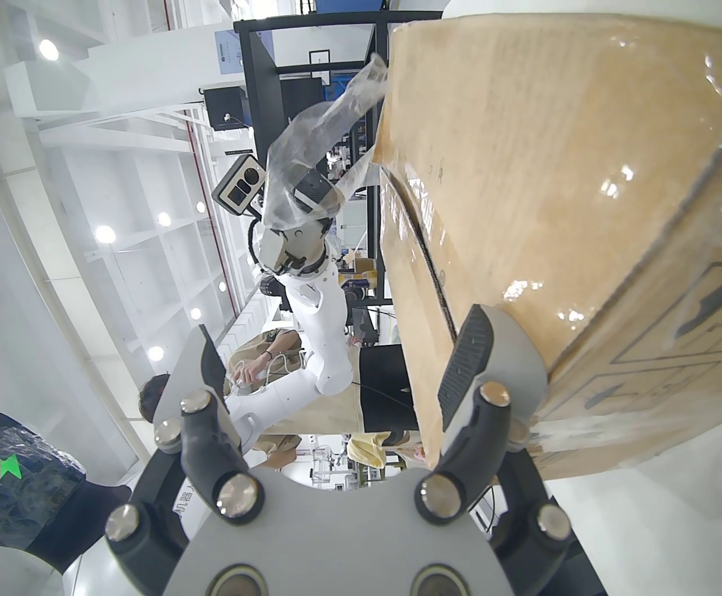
What's the camera's distance to the surface at column 127, row 180?
=> Estimated at 3.64 metres.
What's the camera's distance to the surface at column 162, row 52?
=> Estimated at 2.40 metres.
What's the camera's distance to the surface at column 479, row 320?
=> Estimated at 0.09 metres.
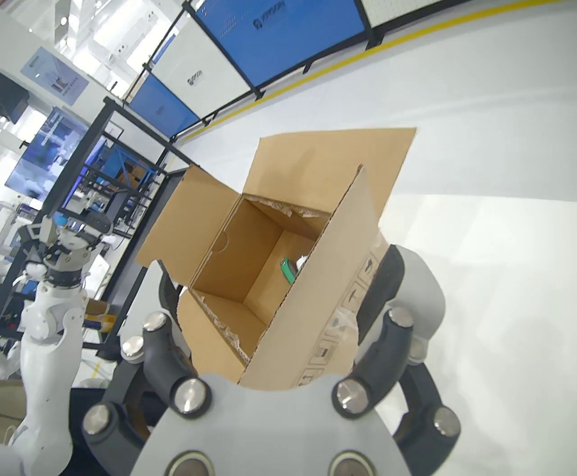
What's the camera's distance to the surface at column 286, row 201?
=> Estimated at 0.36 metres.
What's the camera's distance to the surface at column 492, row 331?
=> Estimated at 0.26 metres.
What's the camera's distance to the surface at column 467, row 144?
=> Estimated at 1.03 metres.
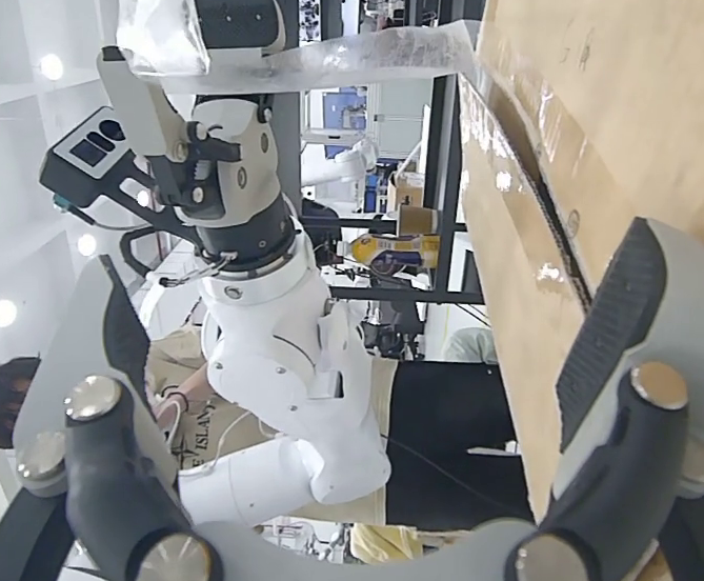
What's the camera's distance to the surface at column 694, row 367?
=> Estimated at 0.07 metres.
What's the camera's distance to the surface at column 239, row 23?
=> Estimated at 0.28 metres.
What's the camera's distance to the surface at column 72, row 191?
=> Estimated at 0.31 metres.
